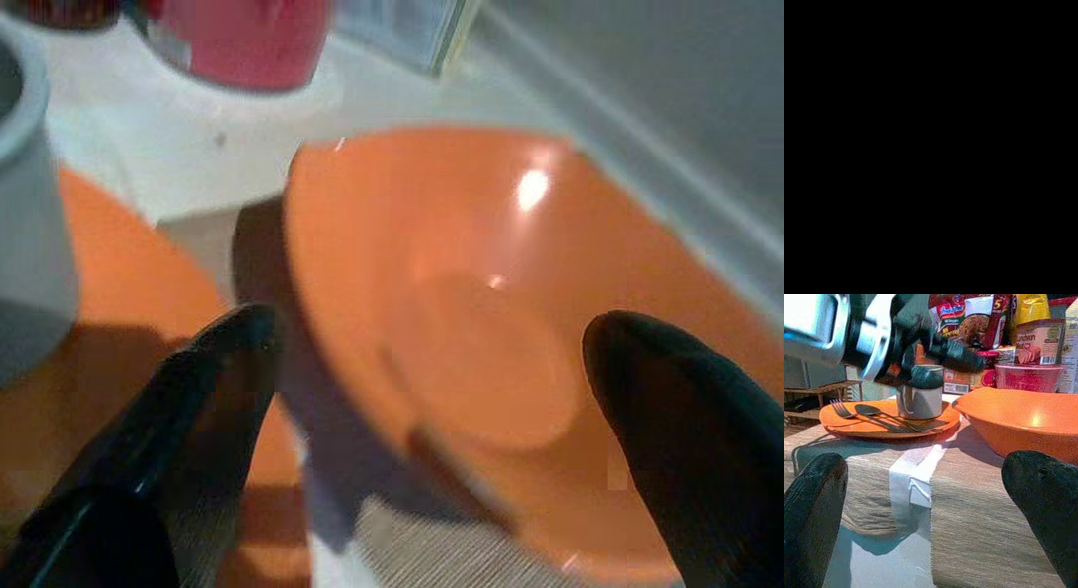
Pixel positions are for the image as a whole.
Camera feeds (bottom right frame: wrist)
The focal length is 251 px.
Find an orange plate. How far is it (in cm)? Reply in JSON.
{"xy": [890, 419], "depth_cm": 40.0}
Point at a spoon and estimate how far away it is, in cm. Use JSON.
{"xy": [865, 408], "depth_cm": 45.7}
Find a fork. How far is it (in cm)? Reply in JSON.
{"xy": [838, 407], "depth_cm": 44.0}
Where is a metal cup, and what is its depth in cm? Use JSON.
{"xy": [920, 397], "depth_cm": 39.3}
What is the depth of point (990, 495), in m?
0.219
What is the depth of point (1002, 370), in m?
0.490
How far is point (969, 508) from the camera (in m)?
0.229
